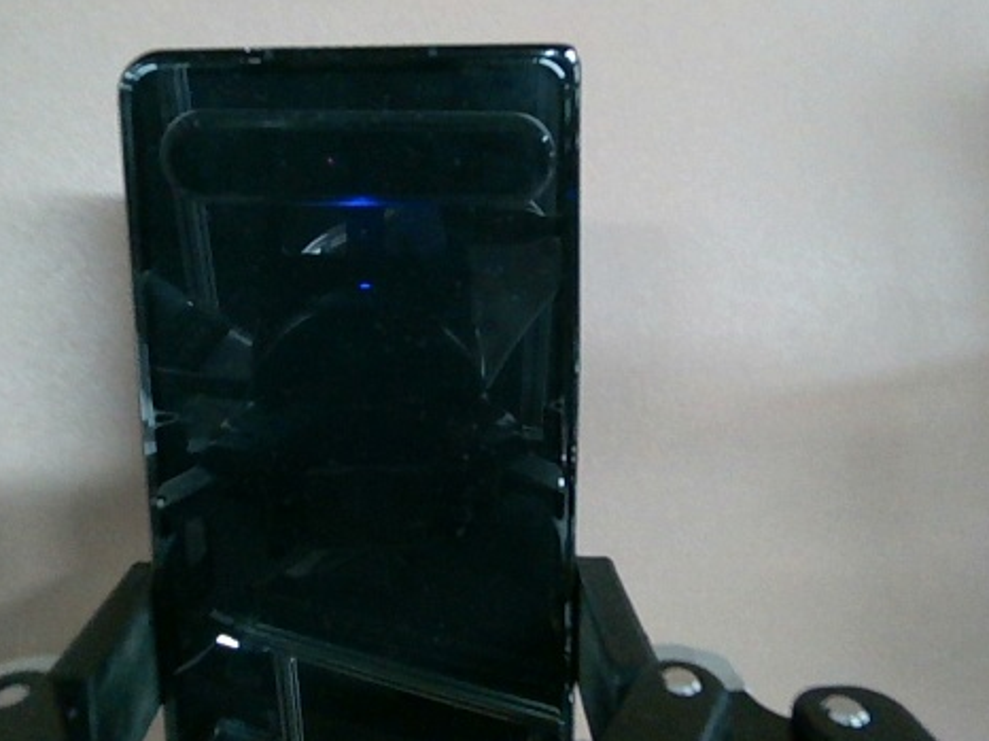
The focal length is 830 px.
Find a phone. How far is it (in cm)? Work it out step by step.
Pixel: (351, 215)
Edges: (143, 410), (576, 410)
Size in pixels = 576 − 143 = 433 px
Physical size ≈ 6.9 cm
Depth = focal length × physical size ÷ size in pixels = 830 × 6.9 ÷ 433 = 13.2 cm
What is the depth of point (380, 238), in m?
0.126
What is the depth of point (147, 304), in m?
0.129
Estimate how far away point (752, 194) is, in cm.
25.7
